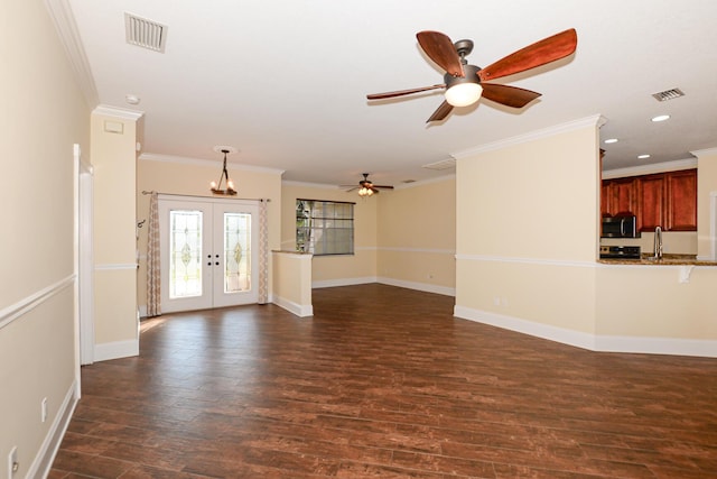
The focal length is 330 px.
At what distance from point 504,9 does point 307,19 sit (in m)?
1.29

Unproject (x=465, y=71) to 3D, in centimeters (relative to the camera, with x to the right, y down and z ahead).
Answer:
(74, -116, 230)

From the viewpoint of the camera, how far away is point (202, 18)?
2.22m

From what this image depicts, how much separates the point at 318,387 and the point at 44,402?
1.92 m

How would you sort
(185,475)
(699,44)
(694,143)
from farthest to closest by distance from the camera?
(694,143) → (699,44) → (185,475)

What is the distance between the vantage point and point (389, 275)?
9867 millimetres

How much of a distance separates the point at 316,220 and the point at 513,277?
563cm

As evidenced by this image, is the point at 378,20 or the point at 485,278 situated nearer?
the point at 378,20

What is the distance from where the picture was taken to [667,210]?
5.96 m

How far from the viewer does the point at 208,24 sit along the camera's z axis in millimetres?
2281

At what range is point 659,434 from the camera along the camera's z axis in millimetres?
2369

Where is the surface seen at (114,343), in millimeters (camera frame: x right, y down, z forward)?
(-2818, 1205, 3834)

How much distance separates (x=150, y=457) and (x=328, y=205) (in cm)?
771

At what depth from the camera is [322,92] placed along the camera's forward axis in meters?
3.32

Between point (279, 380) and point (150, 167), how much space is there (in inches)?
191

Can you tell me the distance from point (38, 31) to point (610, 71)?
4181mm

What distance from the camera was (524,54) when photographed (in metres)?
2.04

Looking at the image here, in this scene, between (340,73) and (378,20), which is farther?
(340,73)

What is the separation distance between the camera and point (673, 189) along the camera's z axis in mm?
5918

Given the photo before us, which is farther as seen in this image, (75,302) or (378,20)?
(75,302)

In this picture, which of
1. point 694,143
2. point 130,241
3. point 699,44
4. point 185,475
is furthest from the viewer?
point 694,143

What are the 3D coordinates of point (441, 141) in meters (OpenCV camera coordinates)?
(1.29, -1.50, 5.11)

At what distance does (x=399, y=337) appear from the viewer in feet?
15.3
